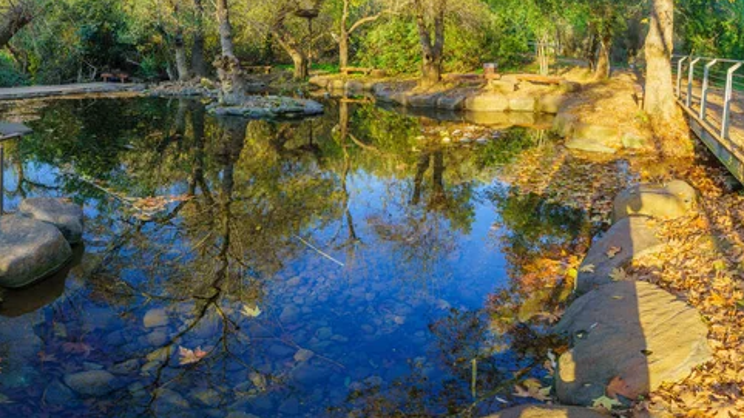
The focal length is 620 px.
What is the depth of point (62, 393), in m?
4.46
